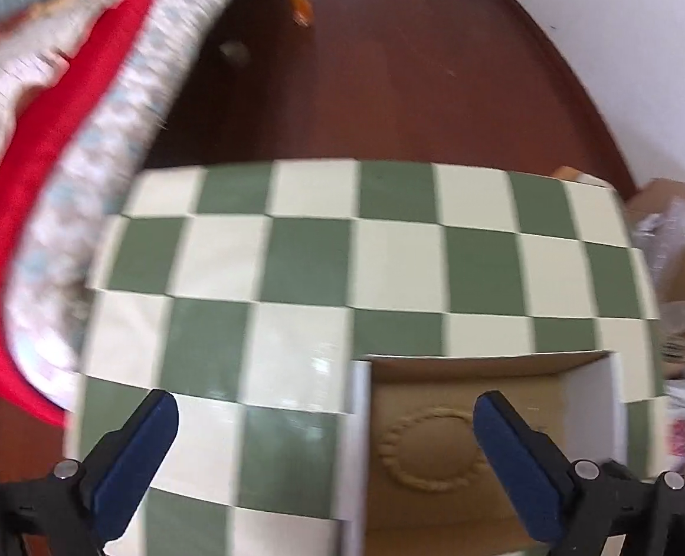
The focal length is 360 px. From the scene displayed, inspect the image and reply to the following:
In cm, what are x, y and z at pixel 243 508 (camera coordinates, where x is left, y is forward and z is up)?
(7.1, 22.1, -17.0)

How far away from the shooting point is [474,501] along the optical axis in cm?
22.2

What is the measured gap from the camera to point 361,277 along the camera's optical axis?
29.3 centimetres

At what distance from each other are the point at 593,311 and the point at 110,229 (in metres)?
0.482

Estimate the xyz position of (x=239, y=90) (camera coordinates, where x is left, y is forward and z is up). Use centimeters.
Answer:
(33.2, 104.2, 62.1)

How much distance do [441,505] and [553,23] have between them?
1.758m

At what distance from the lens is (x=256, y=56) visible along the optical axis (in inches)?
44.24

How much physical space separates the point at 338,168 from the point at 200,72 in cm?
111.5

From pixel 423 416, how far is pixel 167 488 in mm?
206

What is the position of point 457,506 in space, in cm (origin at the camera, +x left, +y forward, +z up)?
(-8.8, 22.1, -16.9)

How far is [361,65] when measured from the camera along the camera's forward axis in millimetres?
1092

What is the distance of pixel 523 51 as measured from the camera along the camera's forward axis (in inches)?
47.18

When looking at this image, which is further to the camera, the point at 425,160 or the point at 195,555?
the point at 425,160

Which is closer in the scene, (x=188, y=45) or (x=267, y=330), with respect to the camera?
(x=267, y=330)

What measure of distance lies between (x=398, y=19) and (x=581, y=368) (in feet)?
5.117

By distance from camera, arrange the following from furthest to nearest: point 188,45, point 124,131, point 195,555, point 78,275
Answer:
point 188,45 → point 124,131 → point 78,275 → point 195,555

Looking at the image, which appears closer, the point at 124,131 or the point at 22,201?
the point at 22,201

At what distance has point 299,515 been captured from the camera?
22.0 cm

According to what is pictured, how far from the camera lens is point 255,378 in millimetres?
261

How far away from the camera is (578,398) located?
0.746ft

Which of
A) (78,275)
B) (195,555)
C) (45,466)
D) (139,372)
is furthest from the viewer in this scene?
(45,466)

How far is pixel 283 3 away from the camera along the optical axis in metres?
1.322

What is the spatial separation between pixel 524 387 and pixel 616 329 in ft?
0.416
